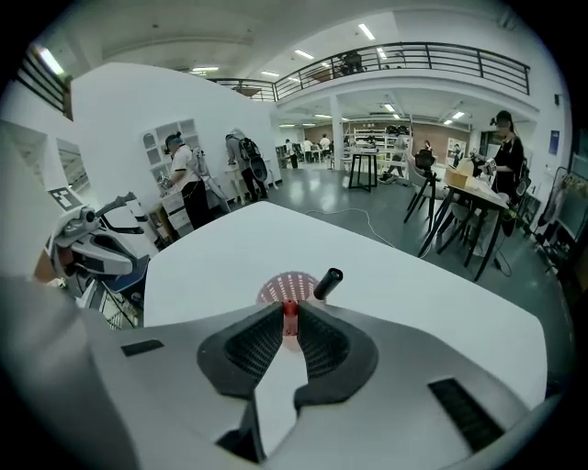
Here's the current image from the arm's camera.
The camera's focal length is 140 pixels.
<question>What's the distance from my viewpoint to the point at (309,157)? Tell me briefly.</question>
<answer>4.69 metres.</answer>
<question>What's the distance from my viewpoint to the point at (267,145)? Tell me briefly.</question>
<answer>3.29 metres.</answer>
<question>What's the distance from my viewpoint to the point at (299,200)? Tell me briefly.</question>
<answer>2.59 metres.</answer>
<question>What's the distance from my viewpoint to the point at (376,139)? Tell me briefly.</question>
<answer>3.25 metres.</answer>
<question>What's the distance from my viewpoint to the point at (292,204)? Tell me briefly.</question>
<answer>2.51 metres.</answer>
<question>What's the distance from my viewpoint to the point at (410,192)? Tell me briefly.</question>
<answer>2.31 metres.</answer>
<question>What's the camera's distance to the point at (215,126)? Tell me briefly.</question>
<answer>2.14 metres from the camera.</answer>
